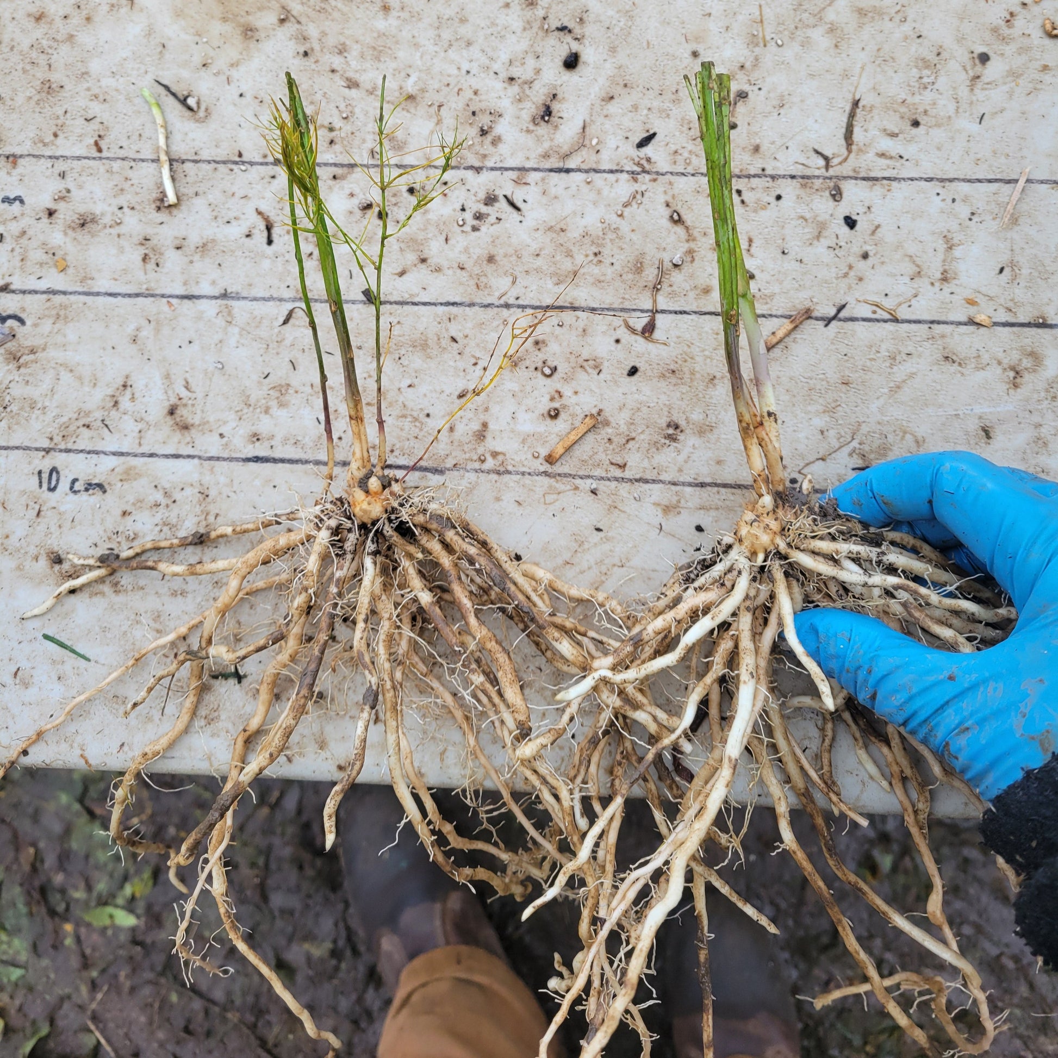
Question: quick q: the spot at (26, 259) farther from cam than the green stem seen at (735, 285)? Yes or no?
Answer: Yes

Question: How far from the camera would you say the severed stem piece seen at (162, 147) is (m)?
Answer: 0.353 m

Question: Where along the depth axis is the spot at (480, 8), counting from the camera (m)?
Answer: 0.352 m

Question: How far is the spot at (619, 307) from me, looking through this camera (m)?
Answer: 0.348 m

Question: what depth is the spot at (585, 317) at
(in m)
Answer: 0.347 m

